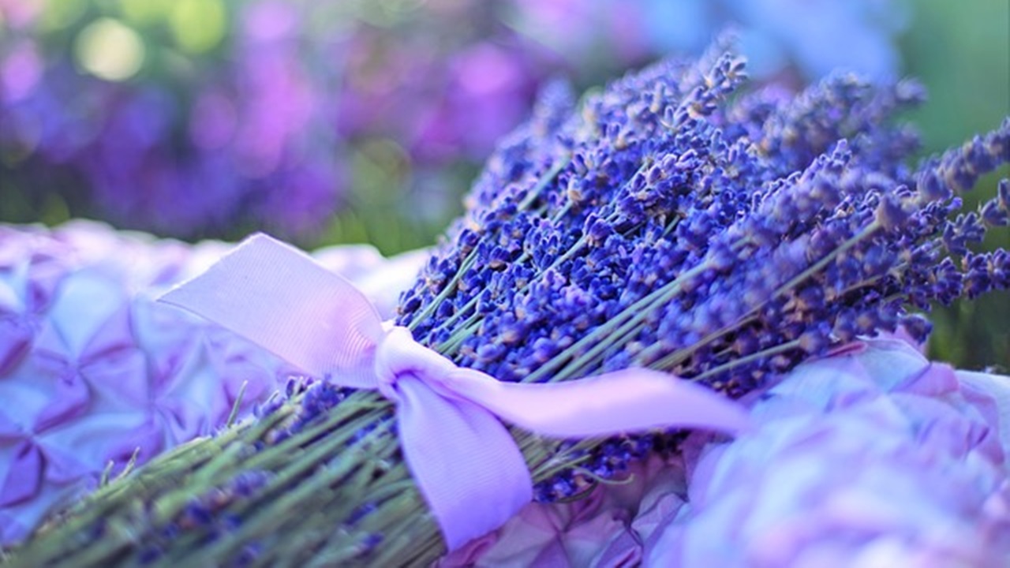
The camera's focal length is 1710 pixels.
Query: How far does the ribbon tail @ 601,402 extend at its longest in centimeters?
Result: 8.7
Query: Estimate the real-world distance between the ribbon tail @ 601,402 and the lilac ribbon @ 435,384. (Unit: centimeters)
Result: 6.3
